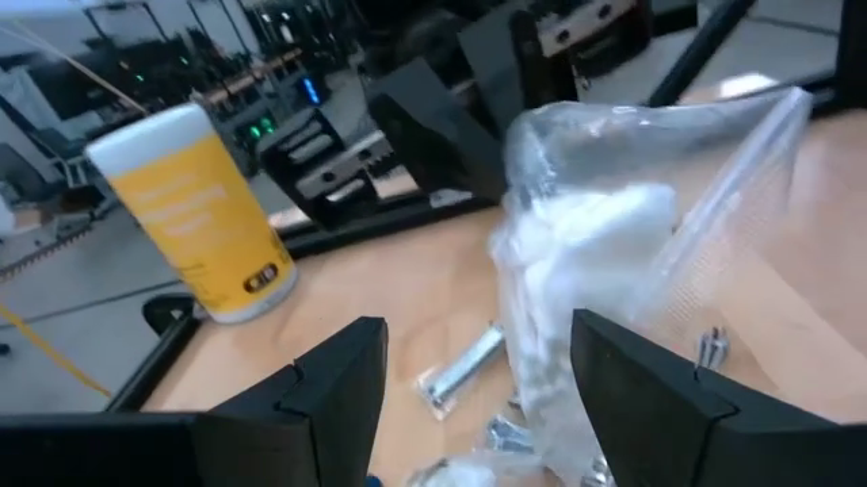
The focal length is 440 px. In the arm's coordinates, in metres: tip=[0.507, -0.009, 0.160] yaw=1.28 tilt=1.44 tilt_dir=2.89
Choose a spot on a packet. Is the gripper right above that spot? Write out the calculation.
Packet: pixel (610, 257)
Where the gripper would land: below the picture
Error right in the picture ≈ 0.036 m
Error up in the picture ≈ 0.009 m
Picture right, in the arm's axes = (cos(yaw), sin(yaw)) = (cos(1.28), sin(1.28)) = (0.287, 0.958)
Picture up, in the arm's axes = (-sin(yaw), cos(yaw)) = (-0.958, 0.287)
Move = error right × picture right + error up × picture up = 0.036 × (0.287, 0.958) + 0.009 × (-0.958, 0.287) = (0.002, 0.037) m
Target = tip + move = (0.507, -0.009) + (0.002, 0.037) = (0.509, 0.028) m
Distance to move = √(0.002² + 0.037²) = 0.037 m
Lined up (within 0.02 m)? 0.037 ≥ 0.02, so no
